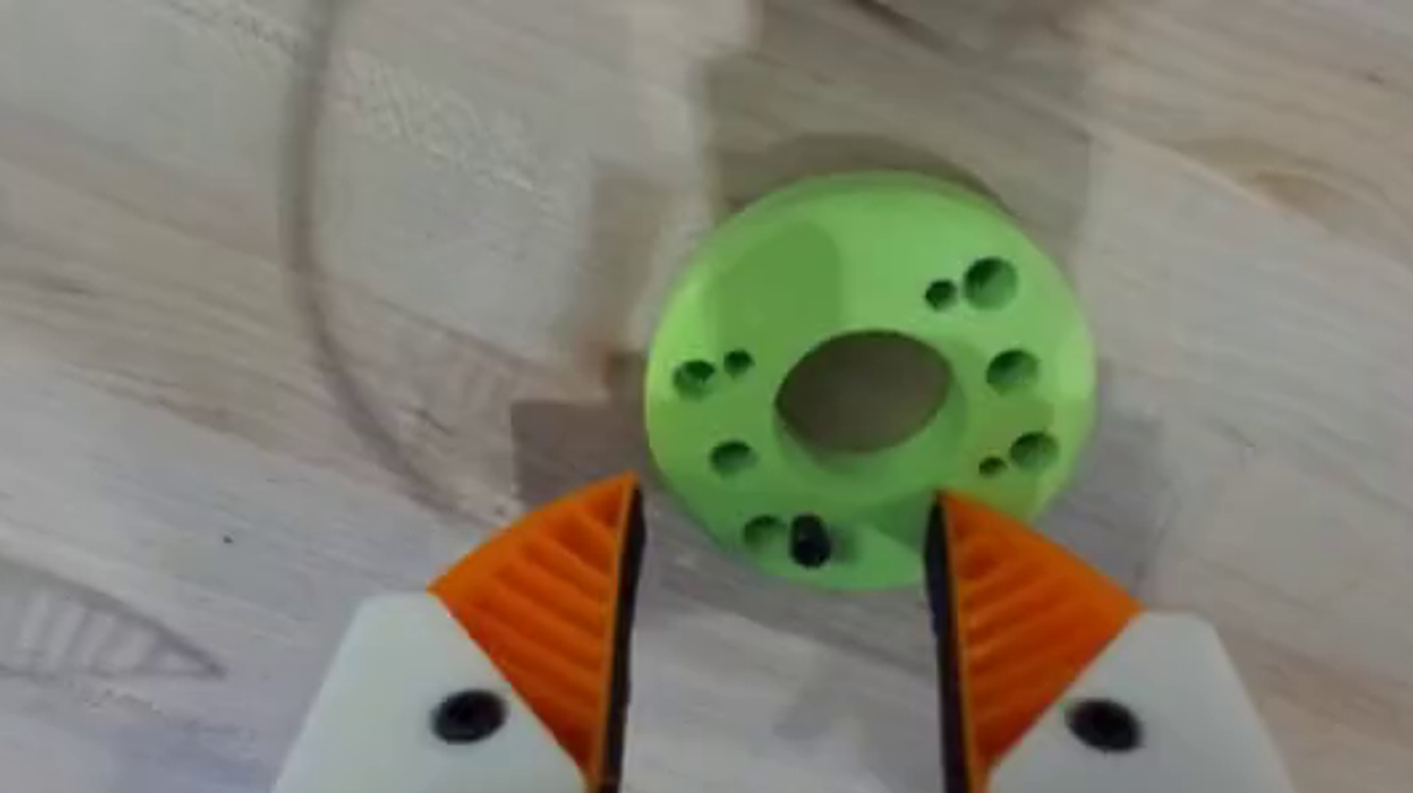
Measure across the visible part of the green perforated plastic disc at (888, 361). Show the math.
Real size ≈ 8.5 cm
Opposite edges: (673, 486), (1054, 266)
Size in the image = √((1054 − 673)² + (486 − 266)²) = 440 px
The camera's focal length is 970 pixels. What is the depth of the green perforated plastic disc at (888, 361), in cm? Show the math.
Distance from the camera = focal length × real size ÷ size in the image = 970 × 8.5 ÷ 440 = 18.7 cm
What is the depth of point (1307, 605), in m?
0.241
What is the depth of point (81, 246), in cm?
19.8
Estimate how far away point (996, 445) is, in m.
0.196
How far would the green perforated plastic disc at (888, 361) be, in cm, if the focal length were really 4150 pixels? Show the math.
Distance from the camera = focal length × real size ÷ size in the image = 4150 × 8.5 ÷ 440 = 80.2 cm
